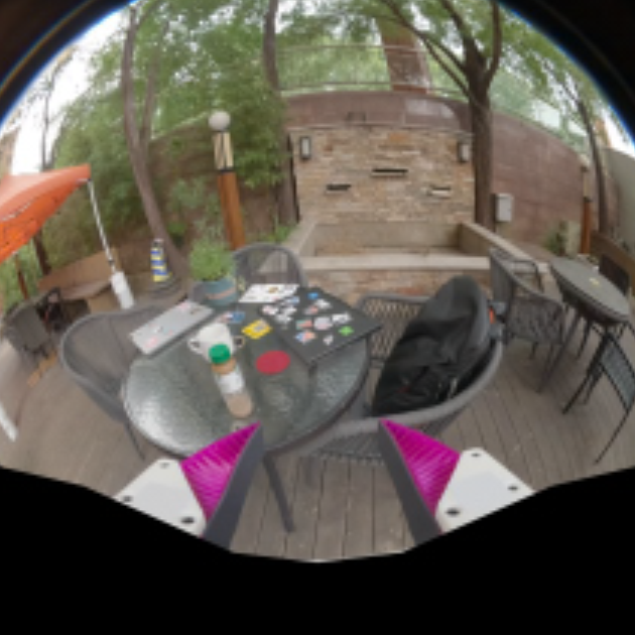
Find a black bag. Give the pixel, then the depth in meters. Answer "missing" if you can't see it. <433, 343>, 0.66 m
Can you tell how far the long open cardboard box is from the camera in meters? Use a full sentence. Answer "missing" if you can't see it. missing
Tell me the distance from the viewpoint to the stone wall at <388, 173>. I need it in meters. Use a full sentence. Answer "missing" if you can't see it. Seen from the camera, the stone wall at <388, 173> lies at a depth of 3.05 m.
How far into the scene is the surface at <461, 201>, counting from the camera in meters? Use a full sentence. Relative to the camera, the surface at <461, 201> sits at a depth of 3.09 m.
